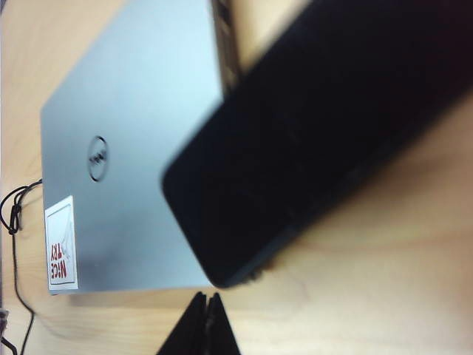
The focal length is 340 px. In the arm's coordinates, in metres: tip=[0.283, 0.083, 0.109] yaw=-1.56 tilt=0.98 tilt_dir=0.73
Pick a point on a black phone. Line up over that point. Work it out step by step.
Black phone: pixel (358, 75)
Where the gripper would land: (344, 278)
Offset right in the picture ≈ 0.017 m
Offset up in the picture ≈ 0.084 m
Picture right, in the arm's axes = (cos(yaw), sin(yaw)) = (cos(-1.56), sin(-1.56)) = (0.011, -1.000)
Picture up, in the arm's axes = (-sin(yaw), cos(yaw)) = (1.000, 0.011)
Move = offset right × picture right + offset up × picture up = 0.017 × (0.011, -1.000) + 0.084 × (1.000, 0.011) = (0.084, -0.016) m
Target = tip + move = (0.283, 0.083) + (0.084, -0.016) = (0.367, 0.067) m
Distance to move = √(0.084² + (-0.016)²) = 0.086 m
Lined up before moving (within 0.02 m)? 0.086 ≥ 0.02, so no
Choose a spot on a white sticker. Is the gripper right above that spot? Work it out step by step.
White sticker: pixel (60, 214)
Where the gripper would land: (344, 278)
Offset right in the picture ≈ -0.315 m
Offset up in the picture ≈ 0.026 m
Picture right, in the arm's axes = (cos(yaw), sin(yaw)) = (cos(-1.56), sin(-1.56)) = (0.011, -1.000)
Picture up, in the arm's axes = (-sin(yaw), cos(yaw)) = (1.000, 0.011)
Move = offset right × picture right + offset up × picture up = -0.315 × (0.011, -1.000) + 0.026 × (1.000, 0.011) = (0.023, 0.315) m
Target = tip + move = (0.283, 0.083) + (0.023, 0.315) = (0.306, 0.398) m
Distance to move = √(0.023² + 0.315²) = 0.316 m
Lined up (within 0.02 m)? 0.316 ≥ 0.02, so no
